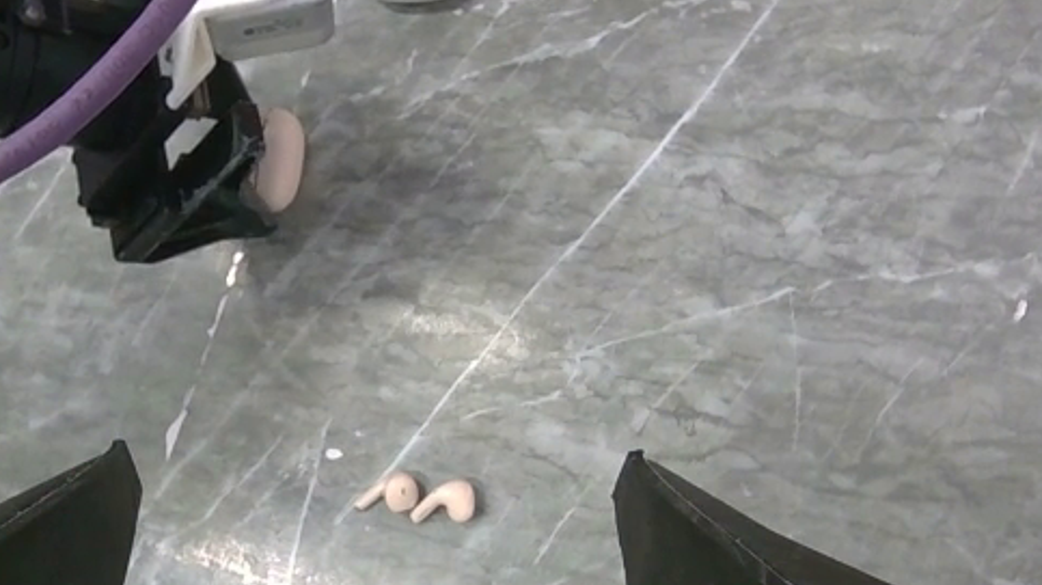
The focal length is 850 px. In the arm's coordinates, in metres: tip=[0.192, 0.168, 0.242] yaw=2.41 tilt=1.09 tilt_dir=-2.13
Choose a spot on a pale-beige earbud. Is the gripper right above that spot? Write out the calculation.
Pale-beige earbud: at (456, 495)
Where the gripper would land: (563, 509)
Offset right in the picture ≈ -0.044 m
Offset up in the picture ≈ 0.006 m
Picture right, in the arm's axes = (cos(yaw), sin(yaw)) = (cos(2.41), sin(2.41)) = (-0.744, 0.668)
Picture up, in the arm's axes = (-sin(yaw), cos(yaw)) = (-0.668, -0.744)
Move = offset right · picture right + offset up · picture up = -0.044 · (-0.744, 0.668) + 0.006 · (-0.668, -0.744) = (0.029, -0.034) m
Target = tip + move = (0.192, 0.168) + (0.029, -0.034) = (0.221, 0.134) m
Length of the move = √(0.029² + (-0.034)²) = 0.045 m
Lined up (within 0.02 m)? 0.045 ≥ 0.02, so no
